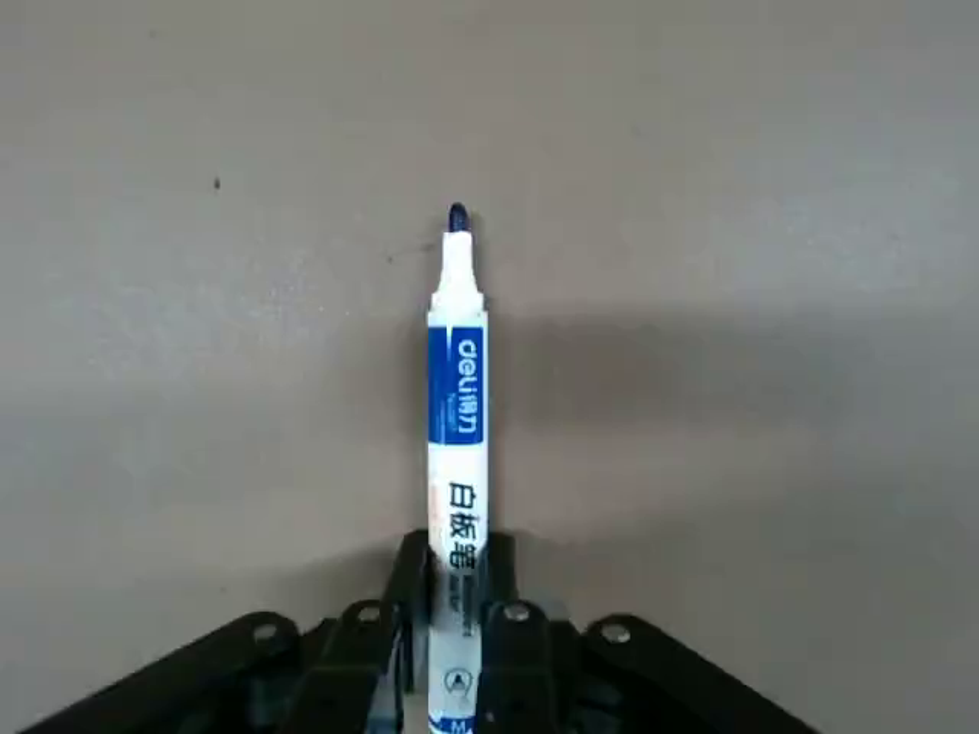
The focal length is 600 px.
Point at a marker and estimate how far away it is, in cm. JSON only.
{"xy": [456, 314], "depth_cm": 13.7}
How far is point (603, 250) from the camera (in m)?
0.153
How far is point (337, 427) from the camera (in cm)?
15.3
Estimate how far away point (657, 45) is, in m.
0.151
